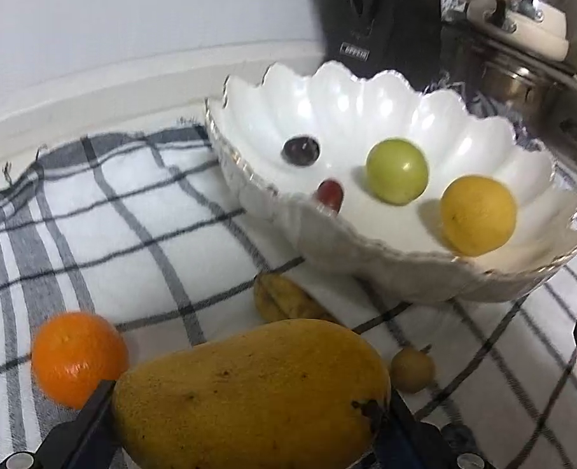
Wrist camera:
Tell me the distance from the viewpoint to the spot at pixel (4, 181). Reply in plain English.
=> In camera coordinates, the spot at pixel (4, 181) has a depth of 11.3 in.
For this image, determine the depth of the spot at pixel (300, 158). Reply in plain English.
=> The camera sees the spot at pixel (300, 158) at a depth of 12.3 in.
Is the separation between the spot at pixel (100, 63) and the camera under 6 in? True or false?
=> false
